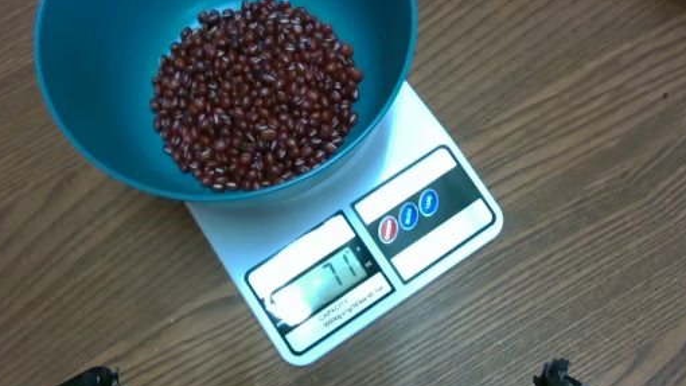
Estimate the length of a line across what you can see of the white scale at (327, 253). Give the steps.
True span: about 15.1 cm
Opposite edges: (240, 289), (459, 150)
Span in the image = sqrt((459 - 240)^2 + (289 - 150)^2) = 259 px
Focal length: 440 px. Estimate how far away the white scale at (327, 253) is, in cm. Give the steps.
Distance from the camera = focal length * true span / span in the image = 440 * 15.1 / 259 = 25.7 cm
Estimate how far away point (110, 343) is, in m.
0.263
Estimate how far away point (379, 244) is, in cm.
25.1
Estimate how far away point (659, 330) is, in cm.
25.3
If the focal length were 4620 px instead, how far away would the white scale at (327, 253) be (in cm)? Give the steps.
Distance from the camera = focal length * true span / span in the image = 4620 * 15.1 / 259 = 269.4 cm
